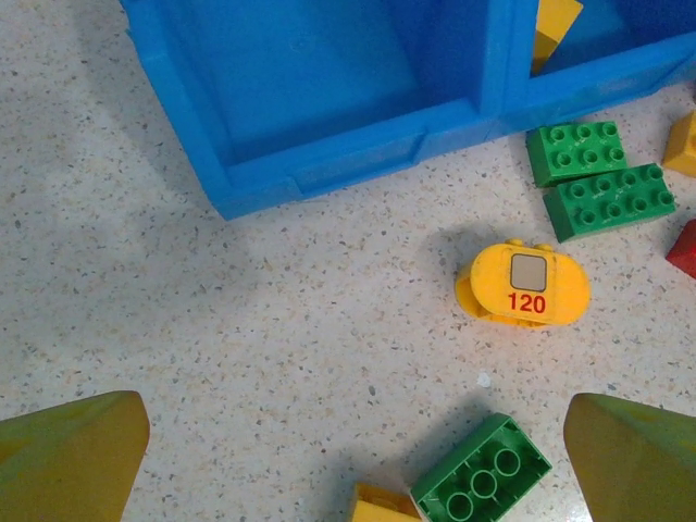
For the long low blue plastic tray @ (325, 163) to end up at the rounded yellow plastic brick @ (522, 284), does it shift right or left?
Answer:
right
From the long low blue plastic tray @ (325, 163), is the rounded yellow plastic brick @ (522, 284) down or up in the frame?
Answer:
down
